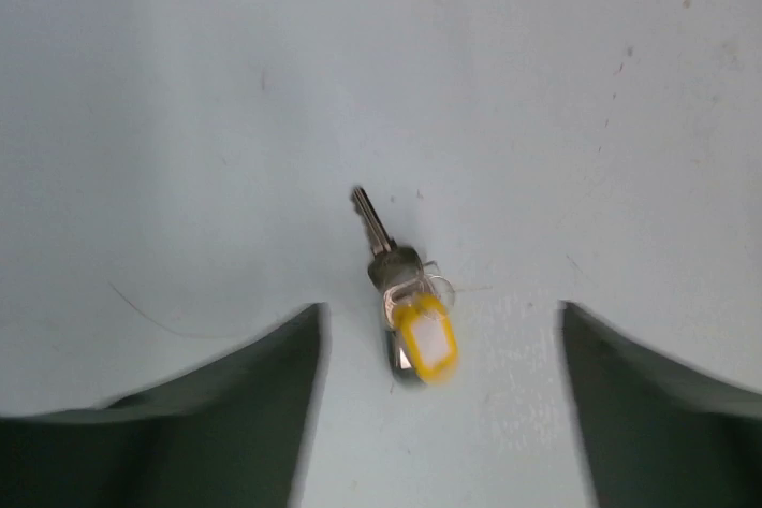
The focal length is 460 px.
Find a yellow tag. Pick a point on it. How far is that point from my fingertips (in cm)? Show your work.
Where the fingertips would meet: pixel (443, 317), depth ≈ 14.9 cm
Yellow tag: pixel (421, 317), depth ≈ 20.5 cm
Forward = object depth - fingertip depth = 20.5 - 14.9 = 5.6 cm
Right of the fingertips ≈ -1.1 cm
Down from the fingertips ≈ 0.7 cm
Total distance = √(forward² + right² + down²) = √(5.6² + (-1.1)² + 0.7²) = 5.7 cm
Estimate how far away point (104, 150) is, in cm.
19.1
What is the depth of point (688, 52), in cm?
25.2
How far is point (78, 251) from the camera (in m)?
0.189
